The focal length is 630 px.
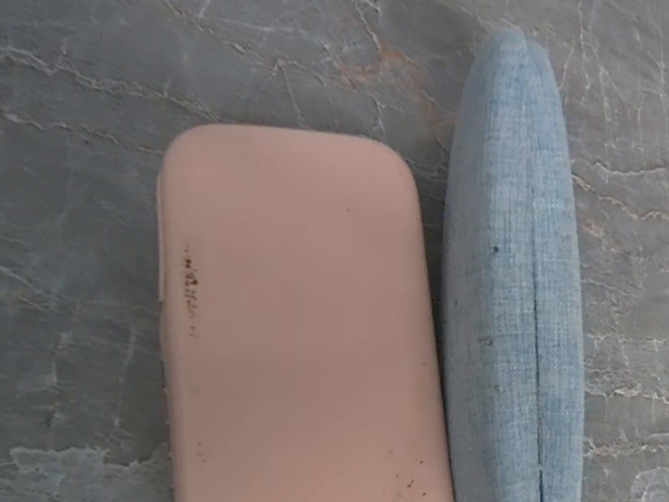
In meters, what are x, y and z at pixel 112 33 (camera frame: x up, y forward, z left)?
(0.058, 0.226, 0.059)

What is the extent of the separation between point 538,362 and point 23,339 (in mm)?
135

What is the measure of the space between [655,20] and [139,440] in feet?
0.890

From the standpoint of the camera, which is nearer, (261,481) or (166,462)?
(261,481)

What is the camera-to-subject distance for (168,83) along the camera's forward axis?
0.225m

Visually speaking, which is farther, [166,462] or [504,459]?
[166,462]

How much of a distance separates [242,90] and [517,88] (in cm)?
9.1

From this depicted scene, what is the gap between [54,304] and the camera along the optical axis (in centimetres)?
20.1

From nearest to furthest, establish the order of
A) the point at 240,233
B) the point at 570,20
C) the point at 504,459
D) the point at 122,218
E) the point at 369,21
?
the point at 504,459, the point at 240,233, the point at 122,218, the point at 369,21, the point at 570,20

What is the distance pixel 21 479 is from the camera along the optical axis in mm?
187

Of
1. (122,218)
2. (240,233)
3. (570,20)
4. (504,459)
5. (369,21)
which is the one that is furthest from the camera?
(570,20)

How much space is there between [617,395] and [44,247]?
0.627ft

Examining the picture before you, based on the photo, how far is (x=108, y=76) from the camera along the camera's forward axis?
8.74 inches

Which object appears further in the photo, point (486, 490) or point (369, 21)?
point (369, 21)

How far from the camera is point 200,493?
165 mm

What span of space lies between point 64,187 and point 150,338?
45mm

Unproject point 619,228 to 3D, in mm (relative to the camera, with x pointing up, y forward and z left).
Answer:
(10, 249, -120)

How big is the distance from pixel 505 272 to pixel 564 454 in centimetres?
4.9

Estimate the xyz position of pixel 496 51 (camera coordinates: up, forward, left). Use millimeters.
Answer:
(55, 189, -49)

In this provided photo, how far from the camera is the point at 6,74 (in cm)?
21.6

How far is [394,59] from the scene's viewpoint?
246 millimetres

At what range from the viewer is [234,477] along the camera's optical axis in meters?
0.166

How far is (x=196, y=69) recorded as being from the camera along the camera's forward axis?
22.9cm
